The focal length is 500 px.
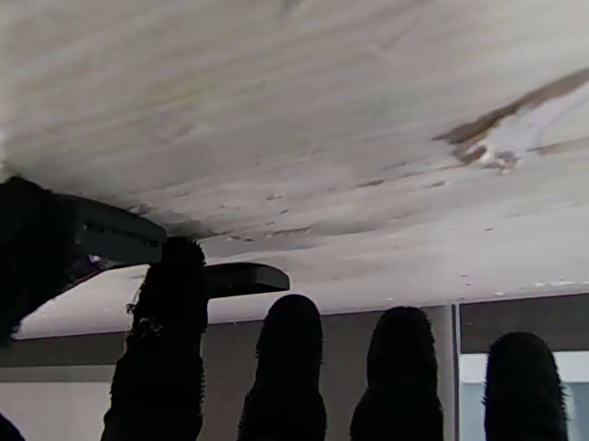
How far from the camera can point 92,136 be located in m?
0.081

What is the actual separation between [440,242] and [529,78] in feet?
0.346

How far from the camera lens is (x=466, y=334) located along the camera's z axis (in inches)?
20.85

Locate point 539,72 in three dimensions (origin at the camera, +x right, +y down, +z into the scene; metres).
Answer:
(0.034, -0.021, 0.074)

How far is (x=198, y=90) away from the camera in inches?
2.75

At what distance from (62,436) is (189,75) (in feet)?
2.483

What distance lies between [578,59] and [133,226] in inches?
3.58

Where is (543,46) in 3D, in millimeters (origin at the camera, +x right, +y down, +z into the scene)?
(32, -23, 68)

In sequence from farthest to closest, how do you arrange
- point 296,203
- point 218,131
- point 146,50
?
1. point 296,203
2. point 218,131
3. point 146,50

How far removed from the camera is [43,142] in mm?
81

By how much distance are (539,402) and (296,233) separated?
0.075 m

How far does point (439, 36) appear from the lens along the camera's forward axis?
6.3 cm

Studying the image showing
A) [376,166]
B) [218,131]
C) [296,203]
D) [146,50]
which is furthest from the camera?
[296,203]

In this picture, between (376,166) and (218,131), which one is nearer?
(218,131)

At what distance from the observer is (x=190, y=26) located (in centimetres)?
5.6

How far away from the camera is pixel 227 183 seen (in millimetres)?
108

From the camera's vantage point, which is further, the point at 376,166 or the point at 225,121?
the point at 376,166

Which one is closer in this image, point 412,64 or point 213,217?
point 412,64

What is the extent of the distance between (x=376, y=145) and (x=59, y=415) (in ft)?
2.445

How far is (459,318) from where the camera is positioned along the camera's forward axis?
536 millimetres

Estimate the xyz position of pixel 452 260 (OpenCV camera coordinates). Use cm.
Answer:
(6.4, 1.6, 21.4)

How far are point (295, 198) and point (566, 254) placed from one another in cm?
14.5

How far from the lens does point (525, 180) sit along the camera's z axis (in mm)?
121
